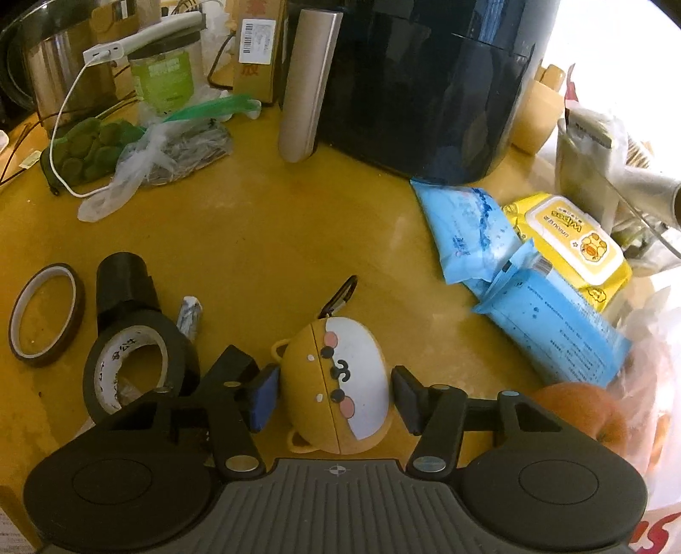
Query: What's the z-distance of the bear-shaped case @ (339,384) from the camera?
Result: 11.8 centimeters
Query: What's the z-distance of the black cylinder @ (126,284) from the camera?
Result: 15.5 centimeters
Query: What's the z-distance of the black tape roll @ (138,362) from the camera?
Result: 16.8 centimeters
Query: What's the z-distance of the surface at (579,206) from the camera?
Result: 23.9 centimeters
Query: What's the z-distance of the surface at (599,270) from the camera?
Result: 19.6 centimeters
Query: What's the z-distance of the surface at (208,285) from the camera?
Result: 20.6 centimeters
